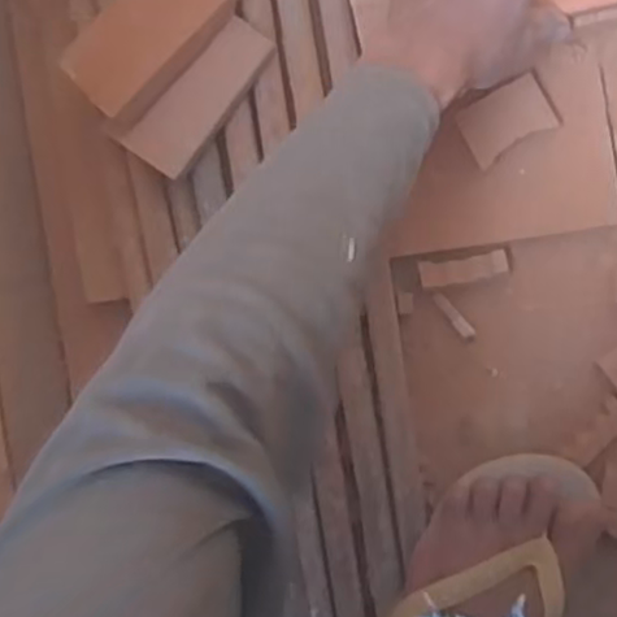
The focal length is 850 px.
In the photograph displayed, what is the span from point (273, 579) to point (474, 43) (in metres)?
0.28

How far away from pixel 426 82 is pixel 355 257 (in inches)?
4.20

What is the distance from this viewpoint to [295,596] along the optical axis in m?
0.61

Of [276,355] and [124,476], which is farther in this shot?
[276,355]

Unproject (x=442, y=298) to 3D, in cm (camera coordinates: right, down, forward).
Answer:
(9.8, -0.8, 61.2)

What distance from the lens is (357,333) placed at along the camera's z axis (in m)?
0.59

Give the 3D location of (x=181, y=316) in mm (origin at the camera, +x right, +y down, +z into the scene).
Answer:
(-46, 2, 324)

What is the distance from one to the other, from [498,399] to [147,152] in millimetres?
301

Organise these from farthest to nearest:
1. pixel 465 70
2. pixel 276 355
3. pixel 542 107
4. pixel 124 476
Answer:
1. pixel 542 107
2. pixel 465 70
3. pixel 276 355
4. pixel 124 476

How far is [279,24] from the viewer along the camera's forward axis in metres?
0.57

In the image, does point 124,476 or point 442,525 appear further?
point 442,525

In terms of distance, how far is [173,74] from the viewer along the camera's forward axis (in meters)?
0.56

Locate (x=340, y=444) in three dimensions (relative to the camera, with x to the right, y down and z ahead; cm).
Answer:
(2.4, 9.4, 60.3)

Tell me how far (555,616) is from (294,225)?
0.35 meters

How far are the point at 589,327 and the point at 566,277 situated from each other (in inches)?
1.55

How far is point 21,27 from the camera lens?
0.64m

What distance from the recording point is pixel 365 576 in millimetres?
612

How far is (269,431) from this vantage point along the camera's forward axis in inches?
13.61

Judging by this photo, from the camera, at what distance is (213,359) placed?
0.32 m

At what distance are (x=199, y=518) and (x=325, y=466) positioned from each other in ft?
1.06

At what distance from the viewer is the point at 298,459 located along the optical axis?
37.3cm

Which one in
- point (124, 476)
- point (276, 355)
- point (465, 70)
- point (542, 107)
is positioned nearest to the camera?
point (124, 476)

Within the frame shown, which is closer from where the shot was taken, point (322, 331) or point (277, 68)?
point (322, 331)
